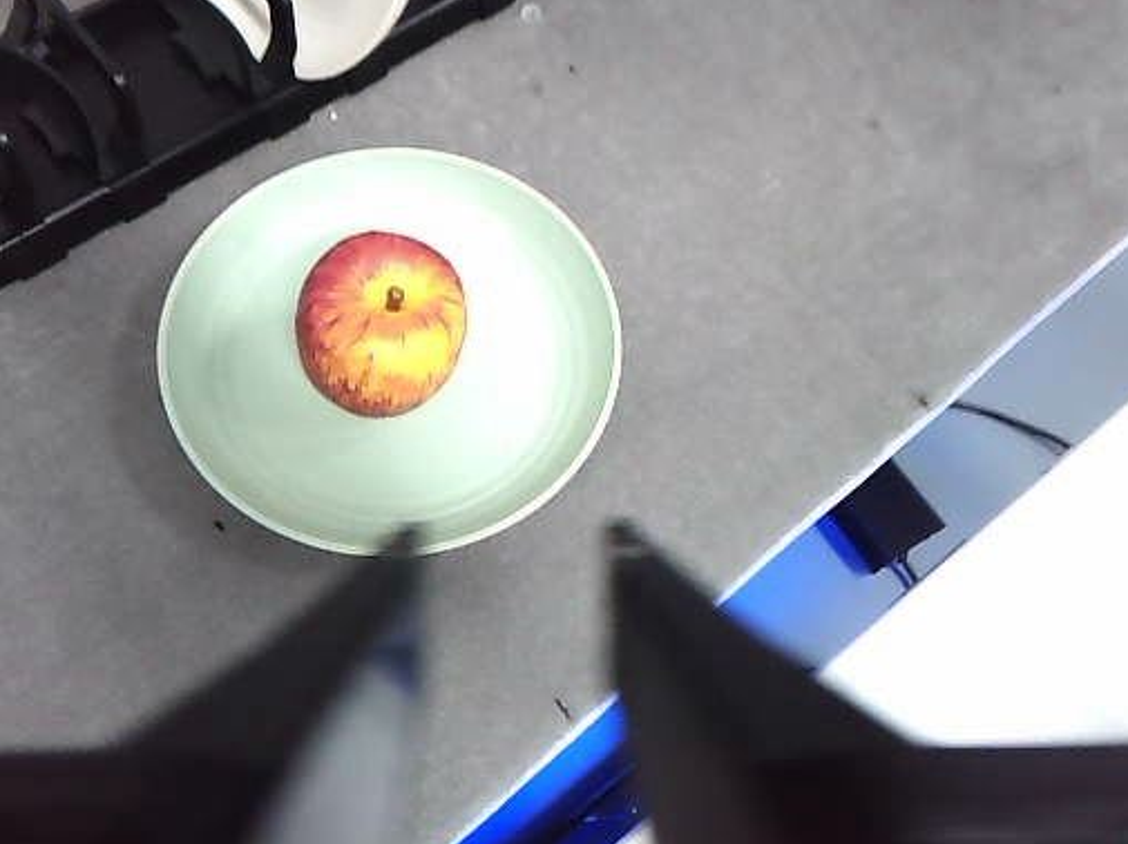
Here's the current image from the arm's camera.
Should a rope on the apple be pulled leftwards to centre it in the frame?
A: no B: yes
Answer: A
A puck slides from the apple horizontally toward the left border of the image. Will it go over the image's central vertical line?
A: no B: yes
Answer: A
